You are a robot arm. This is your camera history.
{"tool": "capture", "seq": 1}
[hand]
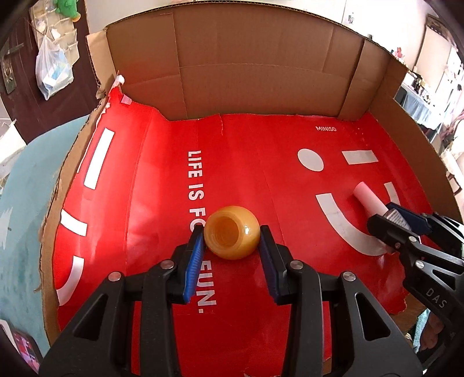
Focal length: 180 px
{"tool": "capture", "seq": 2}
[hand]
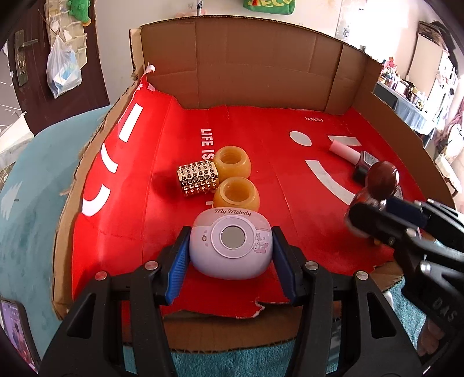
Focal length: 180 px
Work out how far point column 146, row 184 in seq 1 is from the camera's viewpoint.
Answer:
Point column 146, row 184 in seq 1 has a depth from the camera of 13 centimeters.
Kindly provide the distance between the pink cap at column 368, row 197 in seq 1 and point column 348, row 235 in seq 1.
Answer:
Straight-line distance, the pink cap at column 368, row 197 in seq 1 to point column 348, row 235 in seq 1: 4 centimeters.
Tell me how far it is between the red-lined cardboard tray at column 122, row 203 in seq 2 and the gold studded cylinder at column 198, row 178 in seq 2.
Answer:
The segment joining the red-lined cardboard tray at column 122, row 203 in seq 2 and the gold studded cylinder at column 198, row 178 in seq 2 has a length of 6 centimeters.
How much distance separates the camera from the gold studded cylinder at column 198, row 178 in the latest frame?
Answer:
The camera sees the gold studded cylinder at column 198, row 178 in the latest frame at a depth of 14 centimeters.
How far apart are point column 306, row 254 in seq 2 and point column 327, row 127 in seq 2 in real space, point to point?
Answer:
The vector from point column 306, row 254 in seq 2 to point column 327, row 127 in seq 2 has a length of 21 centimeters.
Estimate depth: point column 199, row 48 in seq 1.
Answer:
Along the camera's viewing axis, point column 199, row 48 in seq 1 is 13 centimeters out.
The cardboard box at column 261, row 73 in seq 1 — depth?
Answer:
In camera coordinates, the cardboard box at column 261, row 73 in seq 1 has a depth of 16 centimeters.
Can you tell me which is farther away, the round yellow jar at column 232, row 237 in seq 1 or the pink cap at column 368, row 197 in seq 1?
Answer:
Of the round yellow jar at column 232, row 237 in seq 1 and the pink cap at column 368, row 197 in seq 1, the one sitting further away is the pink cap.
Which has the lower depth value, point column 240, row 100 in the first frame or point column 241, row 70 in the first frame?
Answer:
Of point column 240, row 100 in the first frame and point column 241, row 70 in the first frame, the one in front from the camera's view is point column 241, row 70 in the first frame.
